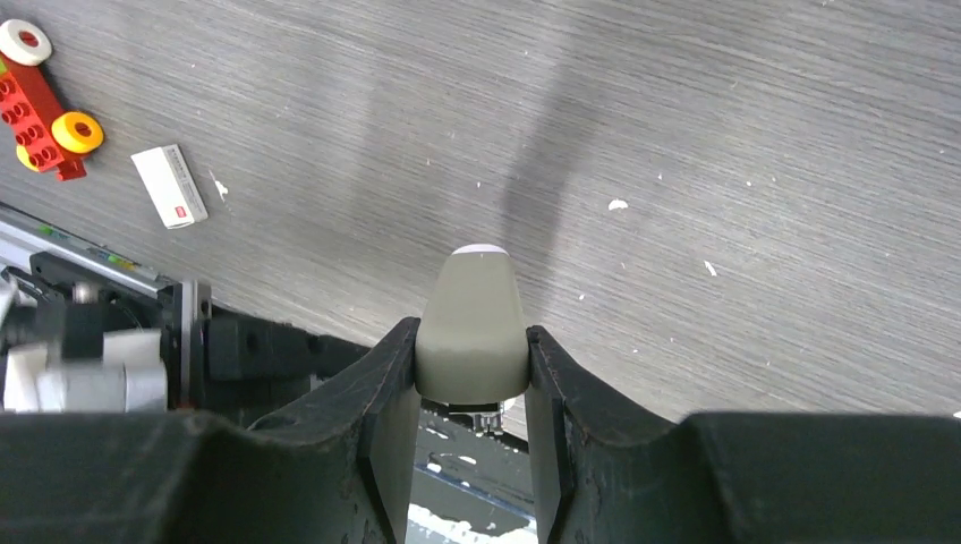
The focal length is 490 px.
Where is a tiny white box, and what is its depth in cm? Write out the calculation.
Location: (161, 167)
Opposite edges: (153, 148), (187, 225)
Size in the image = √((187 - 153)² + (225 - 148)²) = 84 px
Actual size ≈ 5.7 cm
Depth = focal length · actual size / size in the image = 490 · 5.7 / 84 = 33.2 cm
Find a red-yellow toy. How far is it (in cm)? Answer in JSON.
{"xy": [58, 135], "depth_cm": 34.6}
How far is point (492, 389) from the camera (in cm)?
11.8
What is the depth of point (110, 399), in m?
0.122
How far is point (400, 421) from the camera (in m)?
0.104
